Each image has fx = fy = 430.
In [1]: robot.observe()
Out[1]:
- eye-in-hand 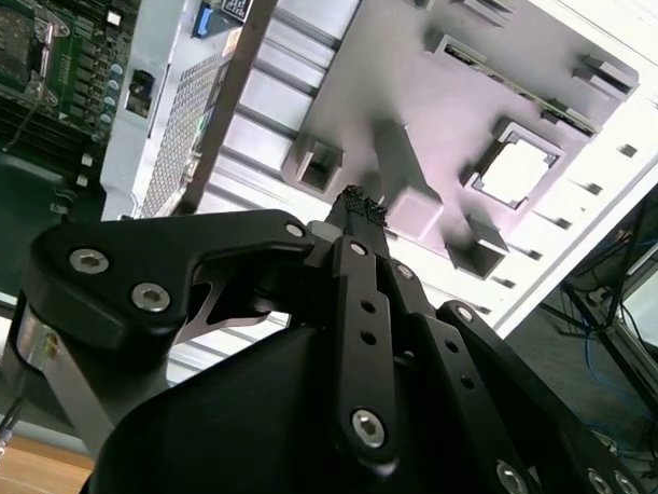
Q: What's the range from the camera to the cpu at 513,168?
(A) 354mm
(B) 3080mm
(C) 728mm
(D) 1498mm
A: A
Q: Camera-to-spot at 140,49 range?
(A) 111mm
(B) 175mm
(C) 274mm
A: B
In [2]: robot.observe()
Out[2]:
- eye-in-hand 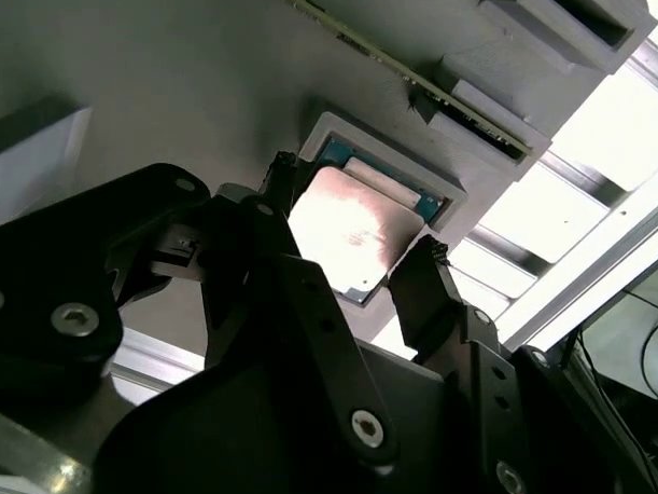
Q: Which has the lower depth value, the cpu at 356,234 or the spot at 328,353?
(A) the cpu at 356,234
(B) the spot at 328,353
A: B
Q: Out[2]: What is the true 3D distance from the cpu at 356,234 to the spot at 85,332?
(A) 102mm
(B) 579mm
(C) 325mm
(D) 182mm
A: A
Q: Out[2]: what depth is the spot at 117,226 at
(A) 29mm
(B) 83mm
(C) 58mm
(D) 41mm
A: B
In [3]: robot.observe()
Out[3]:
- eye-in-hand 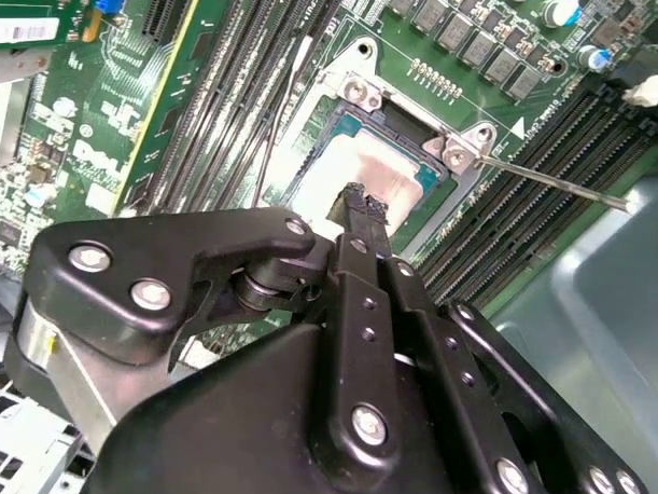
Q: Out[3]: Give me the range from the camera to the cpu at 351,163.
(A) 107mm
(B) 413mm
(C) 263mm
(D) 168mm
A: D
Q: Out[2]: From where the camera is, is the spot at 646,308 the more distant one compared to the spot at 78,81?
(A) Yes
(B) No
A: A
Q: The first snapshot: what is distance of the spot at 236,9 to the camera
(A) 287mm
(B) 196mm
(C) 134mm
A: A
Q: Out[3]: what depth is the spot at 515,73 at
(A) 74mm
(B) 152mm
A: B
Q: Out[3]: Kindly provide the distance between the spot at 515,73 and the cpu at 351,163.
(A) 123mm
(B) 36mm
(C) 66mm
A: C
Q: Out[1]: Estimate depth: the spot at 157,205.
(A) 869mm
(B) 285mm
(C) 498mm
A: B
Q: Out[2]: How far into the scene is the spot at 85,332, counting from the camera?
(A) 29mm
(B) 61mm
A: B
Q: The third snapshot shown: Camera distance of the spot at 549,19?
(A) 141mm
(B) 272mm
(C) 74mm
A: A
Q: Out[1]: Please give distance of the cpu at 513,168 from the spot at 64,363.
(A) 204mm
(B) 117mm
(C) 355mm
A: C
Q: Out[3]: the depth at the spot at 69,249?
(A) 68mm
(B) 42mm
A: A
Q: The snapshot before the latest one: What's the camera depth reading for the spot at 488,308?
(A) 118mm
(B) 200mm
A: B
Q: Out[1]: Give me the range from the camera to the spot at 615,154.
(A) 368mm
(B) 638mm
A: A
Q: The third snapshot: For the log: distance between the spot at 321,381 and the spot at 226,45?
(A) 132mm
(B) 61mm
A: A
